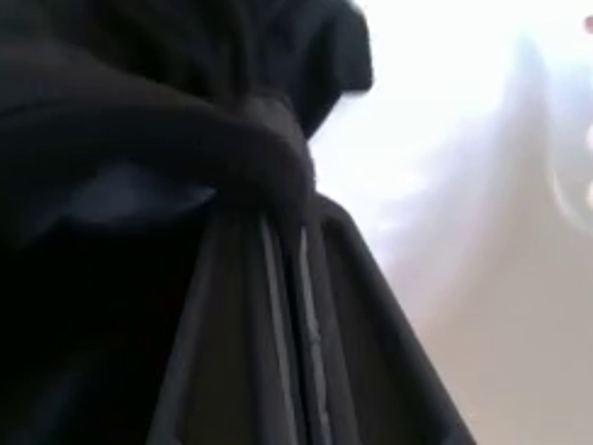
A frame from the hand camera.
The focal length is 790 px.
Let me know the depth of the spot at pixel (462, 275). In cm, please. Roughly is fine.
The spot at pixel (462, 275) sits about 49 centimetres away.
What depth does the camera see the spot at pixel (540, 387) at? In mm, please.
I'd say 405 millimetres.
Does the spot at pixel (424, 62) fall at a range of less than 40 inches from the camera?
yes
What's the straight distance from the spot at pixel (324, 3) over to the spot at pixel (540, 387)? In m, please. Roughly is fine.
It's about 0.23 metres.
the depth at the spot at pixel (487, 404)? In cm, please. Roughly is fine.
The depth is 42 centimetres.
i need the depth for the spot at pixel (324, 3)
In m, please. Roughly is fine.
0.43 metres.
